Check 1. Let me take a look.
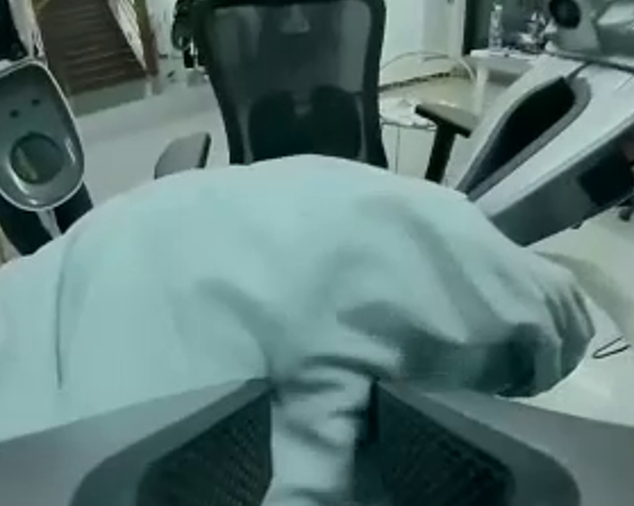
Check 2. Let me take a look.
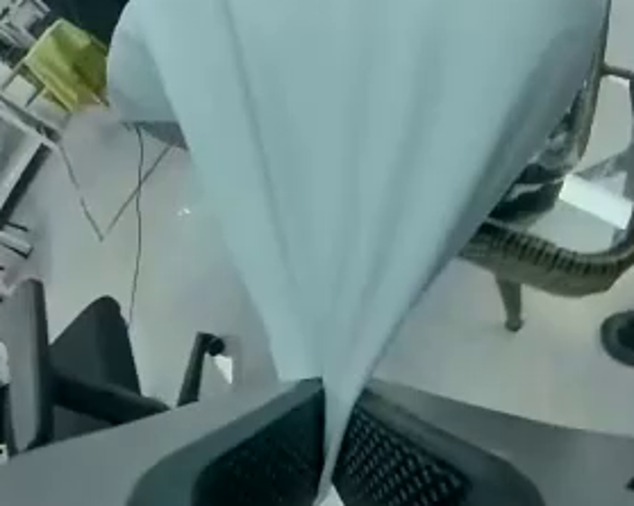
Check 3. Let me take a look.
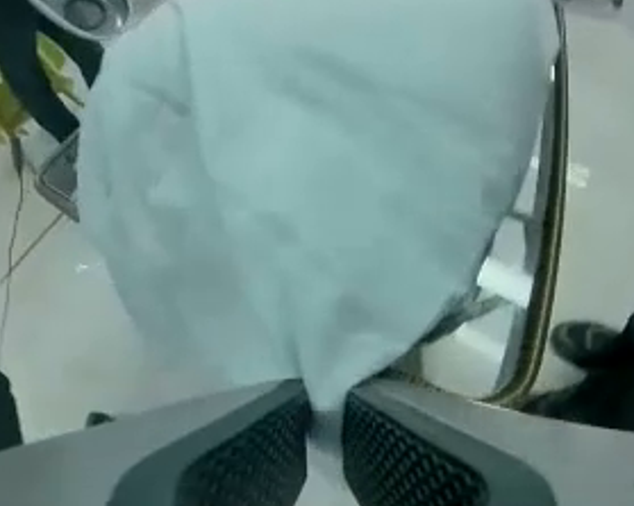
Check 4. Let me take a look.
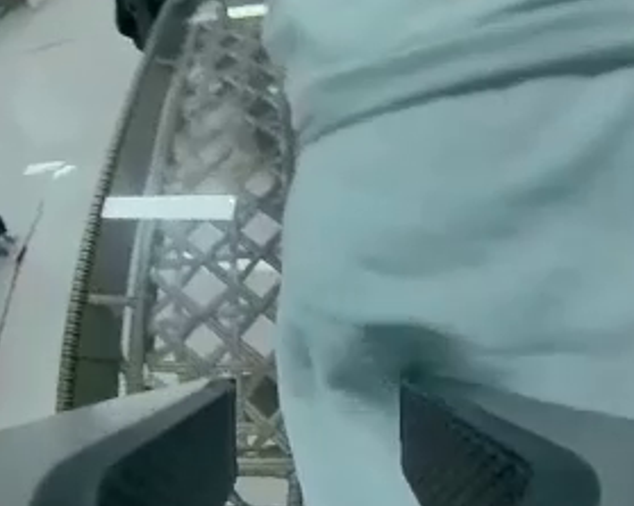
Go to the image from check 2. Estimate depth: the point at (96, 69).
Around 156.0 cm.
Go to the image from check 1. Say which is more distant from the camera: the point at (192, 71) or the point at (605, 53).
The point at (192, 71).
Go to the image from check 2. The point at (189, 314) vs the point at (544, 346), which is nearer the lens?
The point at (544, 346).
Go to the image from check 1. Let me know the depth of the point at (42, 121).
Around 90.4 cm.
